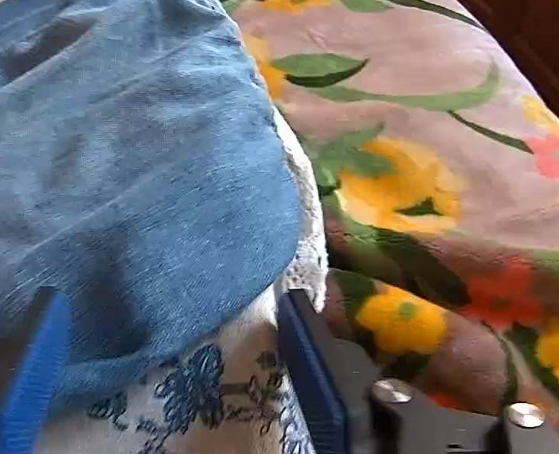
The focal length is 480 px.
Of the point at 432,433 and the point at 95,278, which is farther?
the point at 95,278

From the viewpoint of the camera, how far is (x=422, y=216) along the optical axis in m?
0.509

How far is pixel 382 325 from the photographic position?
0.448 meters

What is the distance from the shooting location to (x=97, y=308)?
0.137 metres

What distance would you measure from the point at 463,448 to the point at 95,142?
0.163 m

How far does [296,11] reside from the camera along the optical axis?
719 mm

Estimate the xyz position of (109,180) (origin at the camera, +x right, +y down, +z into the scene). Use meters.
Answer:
(-0.060, -0.016, 0.165)

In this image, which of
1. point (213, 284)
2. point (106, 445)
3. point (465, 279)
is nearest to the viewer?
point (106, 445)

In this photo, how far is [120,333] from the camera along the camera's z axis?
13.4 centimetres

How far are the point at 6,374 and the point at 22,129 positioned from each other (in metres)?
0.145

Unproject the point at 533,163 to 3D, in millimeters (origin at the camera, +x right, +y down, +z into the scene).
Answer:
(319, -68, 542)

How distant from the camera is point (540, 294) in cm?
44.2

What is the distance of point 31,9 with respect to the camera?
0.250m

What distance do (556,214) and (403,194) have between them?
0.618 ft

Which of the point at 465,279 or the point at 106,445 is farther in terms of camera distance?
the point at 465,279

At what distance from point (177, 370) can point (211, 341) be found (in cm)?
1.3

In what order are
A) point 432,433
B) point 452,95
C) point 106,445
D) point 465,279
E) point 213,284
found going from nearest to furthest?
point 432,433
point 106,445
point 213,284
point 465,279
point 452,95

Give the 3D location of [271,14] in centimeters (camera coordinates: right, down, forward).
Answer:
(-0.2, -33.0, 71.7)

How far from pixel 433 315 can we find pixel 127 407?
1.235 feet

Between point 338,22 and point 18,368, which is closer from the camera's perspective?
point 18,368

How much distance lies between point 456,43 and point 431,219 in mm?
320

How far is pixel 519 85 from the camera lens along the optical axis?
0.625 meters

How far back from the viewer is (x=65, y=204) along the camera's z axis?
0.160 m
